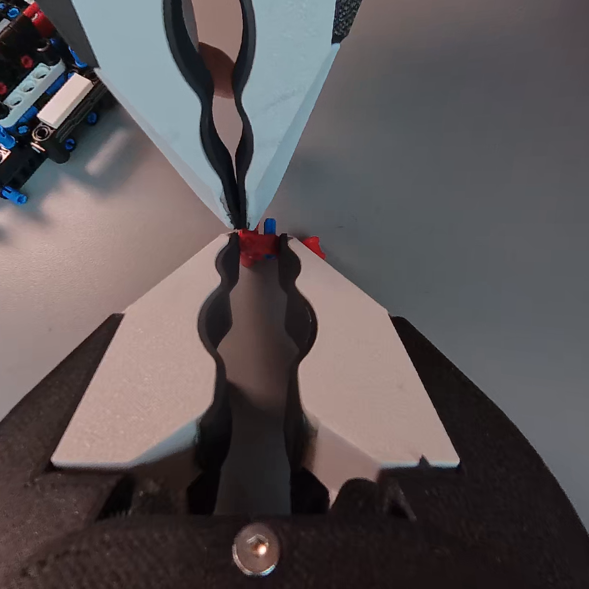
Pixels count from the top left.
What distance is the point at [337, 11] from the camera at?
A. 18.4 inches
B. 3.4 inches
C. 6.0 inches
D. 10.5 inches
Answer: B
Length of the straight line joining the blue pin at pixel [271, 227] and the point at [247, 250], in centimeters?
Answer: 1.3 centimeters
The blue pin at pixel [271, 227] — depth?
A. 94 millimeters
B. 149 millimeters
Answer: B
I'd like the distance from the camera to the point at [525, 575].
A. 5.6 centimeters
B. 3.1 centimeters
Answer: A
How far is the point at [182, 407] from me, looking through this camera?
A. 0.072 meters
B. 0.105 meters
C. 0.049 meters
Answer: A
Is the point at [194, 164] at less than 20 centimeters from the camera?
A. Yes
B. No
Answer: A
